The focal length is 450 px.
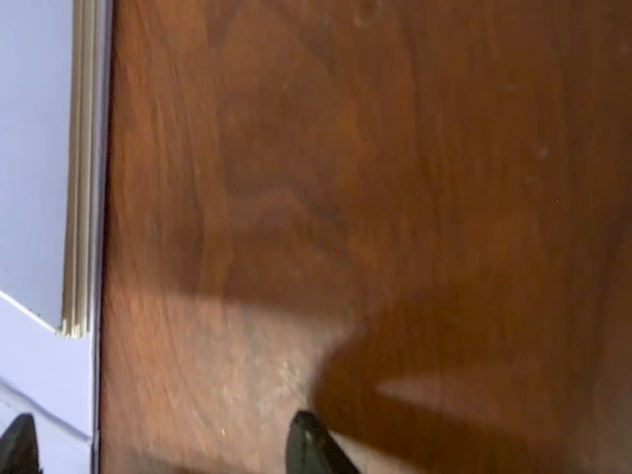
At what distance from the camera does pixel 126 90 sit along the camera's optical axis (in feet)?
0.320

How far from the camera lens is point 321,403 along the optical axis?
0.109 m

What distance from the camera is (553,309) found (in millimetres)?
94

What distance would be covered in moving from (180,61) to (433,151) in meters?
0.054

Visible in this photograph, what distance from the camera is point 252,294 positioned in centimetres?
10.6

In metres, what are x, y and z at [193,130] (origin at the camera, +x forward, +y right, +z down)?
(0.097, -0.027, -0.022)

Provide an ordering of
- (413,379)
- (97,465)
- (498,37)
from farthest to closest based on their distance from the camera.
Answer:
(97,465), (413,379), (498,37)

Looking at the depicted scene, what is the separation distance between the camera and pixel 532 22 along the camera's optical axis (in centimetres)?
8.1

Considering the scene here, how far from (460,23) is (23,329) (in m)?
0.138

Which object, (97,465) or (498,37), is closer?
(498,37)

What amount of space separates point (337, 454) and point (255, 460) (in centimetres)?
3.5

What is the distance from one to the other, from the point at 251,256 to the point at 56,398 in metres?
0.085

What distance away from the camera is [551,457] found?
10.1 centimetres

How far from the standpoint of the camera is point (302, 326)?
10.5 centimetres

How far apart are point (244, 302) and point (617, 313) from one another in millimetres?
64

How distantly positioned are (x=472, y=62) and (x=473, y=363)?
2.00 inches

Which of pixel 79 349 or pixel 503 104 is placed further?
pixel 79 349

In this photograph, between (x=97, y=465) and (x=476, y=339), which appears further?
(x=97, y=465)

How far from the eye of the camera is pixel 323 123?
0.092m

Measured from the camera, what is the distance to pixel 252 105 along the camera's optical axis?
93 millimetres

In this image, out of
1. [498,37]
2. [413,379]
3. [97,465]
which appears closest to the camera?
[498,37]

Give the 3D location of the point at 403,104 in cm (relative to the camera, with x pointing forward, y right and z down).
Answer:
(8.8, 1.5, -2.3)

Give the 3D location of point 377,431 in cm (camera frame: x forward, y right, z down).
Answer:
(10.8, 1.1, 3.8)
